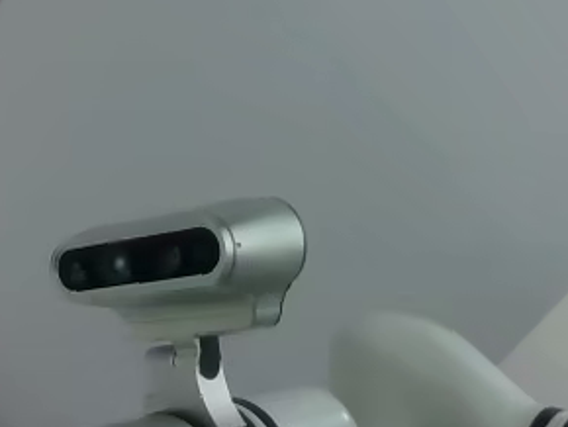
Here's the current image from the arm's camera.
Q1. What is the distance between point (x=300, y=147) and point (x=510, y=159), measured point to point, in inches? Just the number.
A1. 5.3

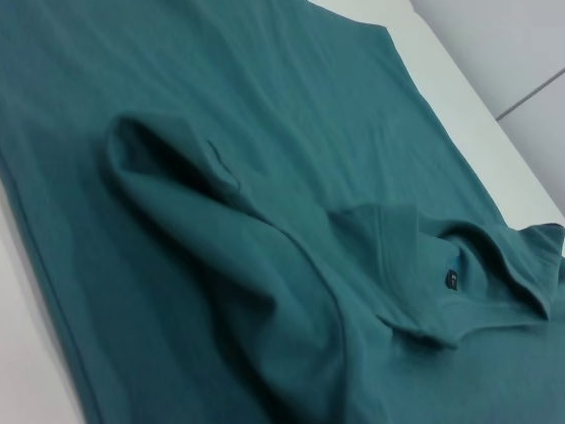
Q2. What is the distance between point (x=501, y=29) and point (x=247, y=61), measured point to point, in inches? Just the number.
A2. 25.1

